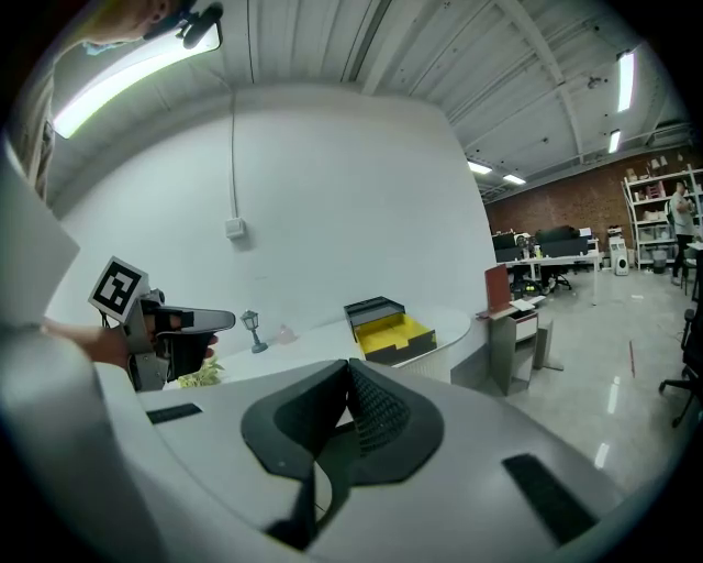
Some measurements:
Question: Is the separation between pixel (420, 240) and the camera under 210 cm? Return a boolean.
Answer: True

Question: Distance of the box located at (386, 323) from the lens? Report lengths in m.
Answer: It's 0.608 m away.

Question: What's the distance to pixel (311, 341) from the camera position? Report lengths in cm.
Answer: Maybe 66.2 cm.

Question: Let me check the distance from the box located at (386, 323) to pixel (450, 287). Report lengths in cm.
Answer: About 80.2 cm, straight-line.

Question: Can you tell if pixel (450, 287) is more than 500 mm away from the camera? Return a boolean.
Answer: True

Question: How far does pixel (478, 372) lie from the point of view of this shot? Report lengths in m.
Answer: I'd say 1.222 m.

